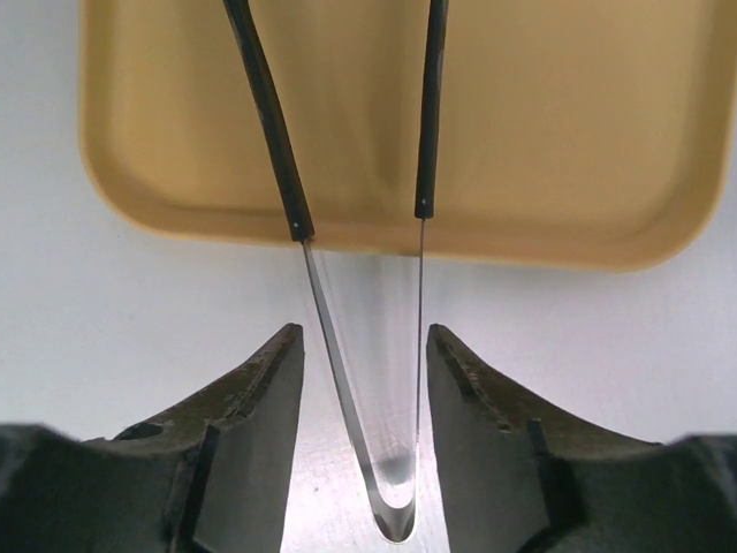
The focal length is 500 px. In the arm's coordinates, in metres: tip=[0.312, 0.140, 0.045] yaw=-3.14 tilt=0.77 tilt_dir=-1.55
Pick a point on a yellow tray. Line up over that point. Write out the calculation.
Yellow tray: at (587, 97)
Where the gripper would land: (367, 308)
Error right in the image ≈ 0.079 m
Error up in the image ≈ 0.077 m
Image right, in the arm's axes = (cos(yaw), sin(yaw)) = (cos(-3.14), sin(-3.14)) = (-1.000, -0.002)
Image up, in the arm's axes = (-sin(yaw), cos(yaw)) = (0.002, -1.000)
Move = error right * image right + error up * image up = 0.079 * (-1.000, -0.002) + 0.077 * (0.002, -1.000) = (-0.079, -0.077) m
Goal = tip + move = (0.312, 0.140) + (-0.079, -0.077) = (0.233, 0.063) m
Distance to move = sqrt((-0.079)^2 + (-0.077)^2) = 0.110 m
Lined up already (within 0.02 m)? 0.110 >= 0.02, so no
